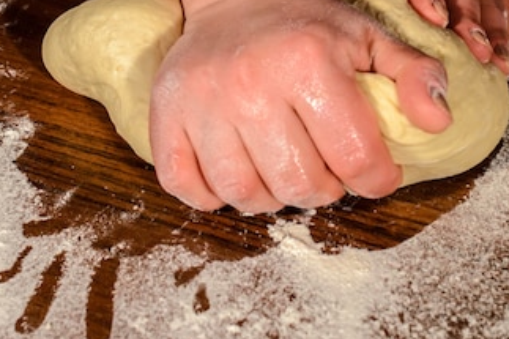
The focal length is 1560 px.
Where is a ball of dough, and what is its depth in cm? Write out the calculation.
Pixel: (153, 24)
Edge pixels: (46, 37), (506, 100)
Apparent size = √((506 − 46)² + (100 − 37)²) = 464 px
Actual size ≈ 23.0 cm
Depth = focal length × actual size ÷ apparent size = 1560 × 23.0 ÷ 464 = 77.3 cm
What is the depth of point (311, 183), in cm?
70.8
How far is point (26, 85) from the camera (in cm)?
81.9
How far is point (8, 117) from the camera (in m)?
0.798
